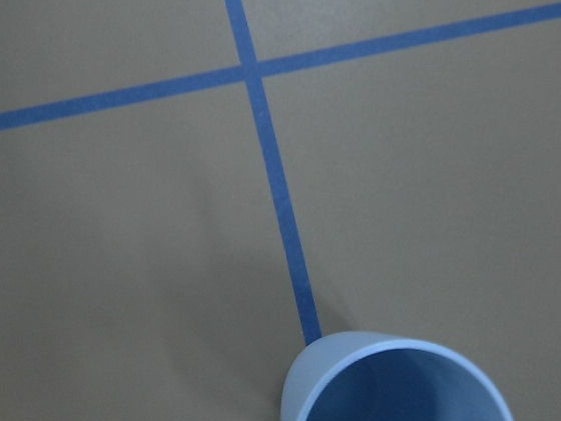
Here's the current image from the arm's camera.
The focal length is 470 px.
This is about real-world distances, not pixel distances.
What is the direct line distance between the point at (515, 400) and the point at (283, 397)? Roughly 13.6 centimetres.
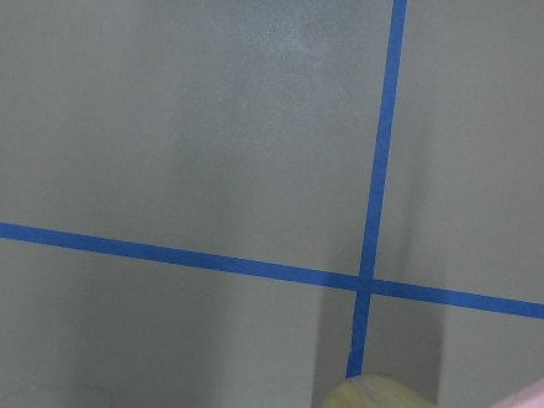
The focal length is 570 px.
What is the direct line distance between the point at (481, 354) and the point at (439, 67)? Roughly 20.4 centimetres.
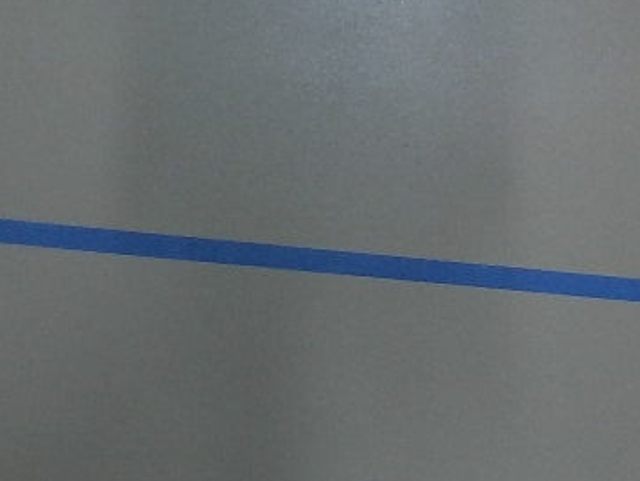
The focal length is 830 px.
What is the direct line distance between the point at (398, 428) and the point at (31, 191)? Roughly 18.5 centimetres.
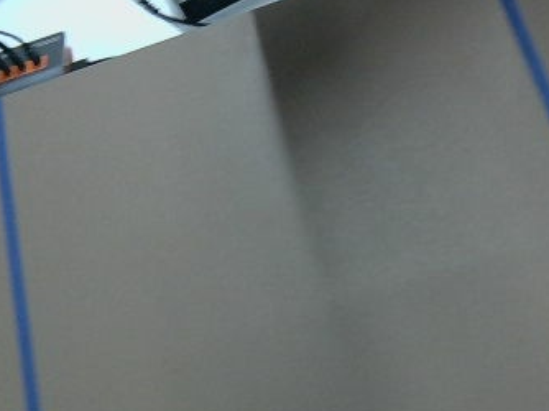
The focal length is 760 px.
What is the direct line distance between the point at (515, 329) and the point at (462, 145)? Roughly 12.9 centimetres.
